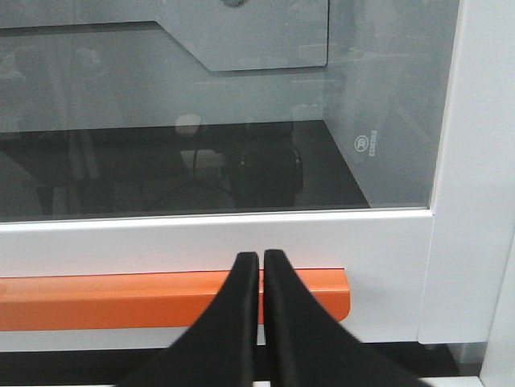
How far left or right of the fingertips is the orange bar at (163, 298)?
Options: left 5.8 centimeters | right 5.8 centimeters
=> left 5.8 centimeters
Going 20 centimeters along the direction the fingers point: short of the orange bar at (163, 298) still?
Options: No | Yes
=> No
